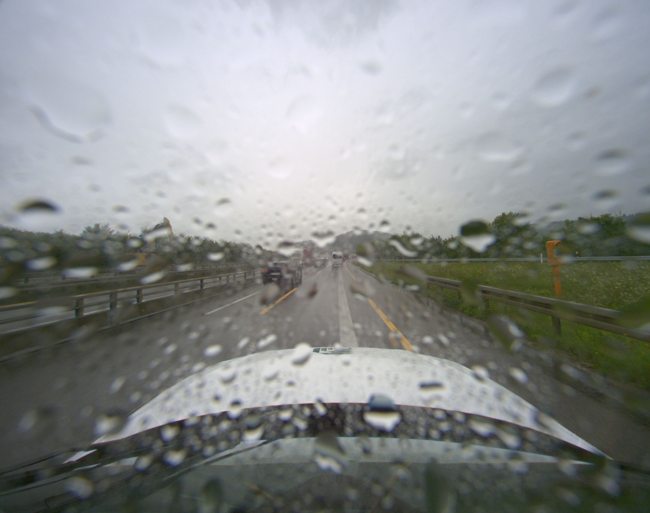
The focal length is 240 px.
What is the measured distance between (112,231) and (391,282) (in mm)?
49694

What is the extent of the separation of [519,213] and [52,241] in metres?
65.1

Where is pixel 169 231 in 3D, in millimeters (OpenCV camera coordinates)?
(-24860, -3558, 37734)

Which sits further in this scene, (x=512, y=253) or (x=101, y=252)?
(x=101, y=252)

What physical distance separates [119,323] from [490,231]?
44.7 meters

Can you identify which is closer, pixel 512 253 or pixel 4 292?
pixel 4 292

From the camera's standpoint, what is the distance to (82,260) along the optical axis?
118 ft

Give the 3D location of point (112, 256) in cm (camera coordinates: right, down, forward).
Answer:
(-3630, 28, 4069)

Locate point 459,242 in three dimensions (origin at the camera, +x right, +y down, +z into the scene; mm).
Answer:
(24000, -2245, 45032)

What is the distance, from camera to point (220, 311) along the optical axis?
288 inches

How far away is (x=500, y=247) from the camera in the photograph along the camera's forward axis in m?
35.6

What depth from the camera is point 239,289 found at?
40.8 feet

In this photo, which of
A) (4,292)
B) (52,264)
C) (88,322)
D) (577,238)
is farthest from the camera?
(52,264)

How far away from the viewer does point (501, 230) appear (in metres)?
35.5

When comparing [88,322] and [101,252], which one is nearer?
[88,322]

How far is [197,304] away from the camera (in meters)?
8.74

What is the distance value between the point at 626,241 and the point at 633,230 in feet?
3.77

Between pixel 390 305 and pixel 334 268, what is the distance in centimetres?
3411

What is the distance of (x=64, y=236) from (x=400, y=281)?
159 ft

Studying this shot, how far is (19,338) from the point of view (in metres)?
4.01

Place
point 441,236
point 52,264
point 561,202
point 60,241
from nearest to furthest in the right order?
point 561,202
point 52,264
point 60,241
point 441,236

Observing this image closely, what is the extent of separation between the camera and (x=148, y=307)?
6692mm

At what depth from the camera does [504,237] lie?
35419mm
